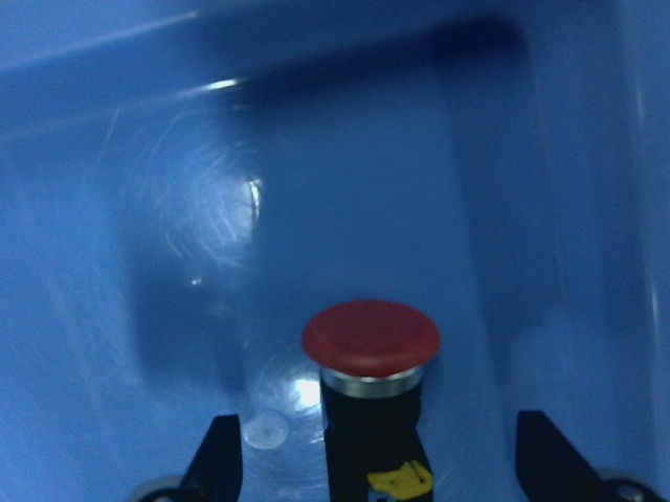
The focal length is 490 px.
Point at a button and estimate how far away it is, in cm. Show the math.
Location: (372, 337)
Edge pixels: (303, 335), (439, 342)
Size in pixels = sqrt((439 - 303)**2 + (342 - 335)**2) = 136 px
Physical size ~ 4.1 cm
Depth = focal length * physical size / size in pixels = 490 * 4.1 / 136 = 14.8 cm
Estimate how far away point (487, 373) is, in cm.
18.7
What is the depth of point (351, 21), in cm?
14.0
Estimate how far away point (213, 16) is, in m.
0.14
